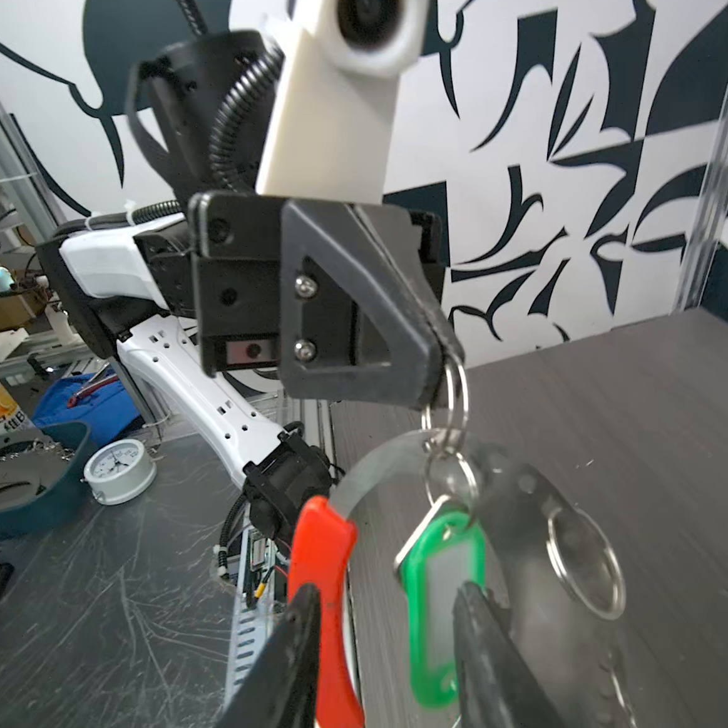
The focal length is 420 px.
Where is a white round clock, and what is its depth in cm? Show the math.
Location: (119, 471)
Opposite edges: (106, 445), (133, 497)
Span in pixels = sqrt((133 - 106)**2 + (497 - 445)**2) = 59 px
Actual span ~ 8.9 cm
Depth = focal length * actual span / span in pixels = 420 * 8.9 / 59 = 63.4 cm
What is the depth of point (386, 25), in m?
0.13
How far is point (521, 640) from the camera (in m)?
0.09
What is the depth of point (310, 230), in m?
0.13
